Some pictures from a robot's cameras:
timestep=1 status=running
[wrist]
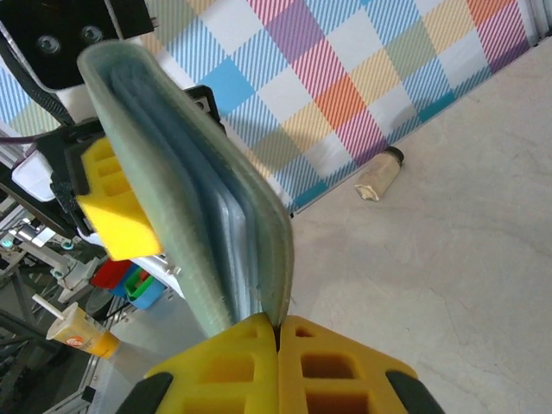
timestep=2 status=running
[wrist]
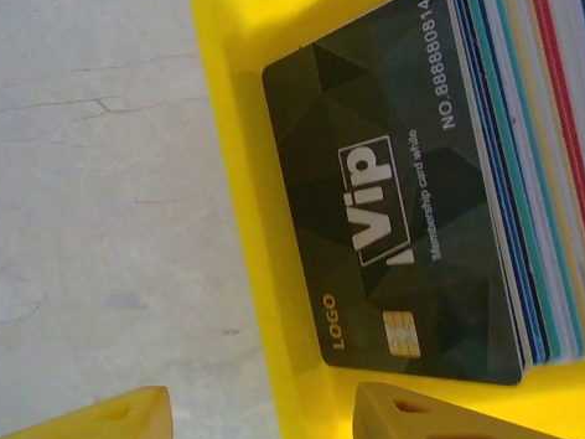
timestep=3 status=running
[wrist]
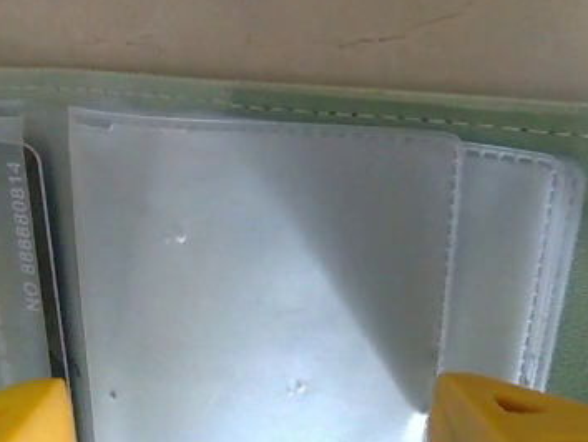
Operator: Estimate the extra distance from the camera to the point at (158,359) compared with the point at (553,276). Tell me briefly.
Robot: My estimate is 2.0 cm.
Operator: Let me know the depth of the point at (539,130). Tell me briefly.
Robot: The point at (539,130) sits about 8.1 cm away.
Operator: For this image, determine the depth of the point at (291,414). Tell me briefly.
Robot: I'd estimate 10.4 cm.
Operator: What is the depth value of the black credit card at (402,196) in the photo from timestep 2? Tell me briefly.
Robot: It's about 10.8 cm away.
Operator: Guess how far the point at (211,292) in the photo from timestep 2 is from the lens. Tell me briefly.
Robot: It's about 14.1 cm away.
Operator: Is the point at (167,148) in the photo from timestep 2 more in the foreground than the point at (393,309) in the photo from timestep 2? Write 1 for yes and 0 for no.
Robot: 0
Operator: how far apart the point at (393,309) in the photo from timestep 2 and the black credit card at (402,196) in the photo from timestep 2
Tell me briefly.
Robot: Around 2.7 cm.
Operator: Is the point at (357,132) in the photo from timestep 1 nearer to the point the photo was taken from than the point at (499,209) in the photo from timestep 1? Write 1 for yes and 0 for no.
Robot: 0
